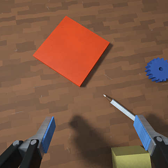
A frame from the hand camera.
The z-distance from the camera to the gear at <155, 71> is 156 millimeters.
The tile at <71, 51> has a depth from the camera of 169 millimeters.
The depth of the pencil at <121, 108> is 152 millimeters.
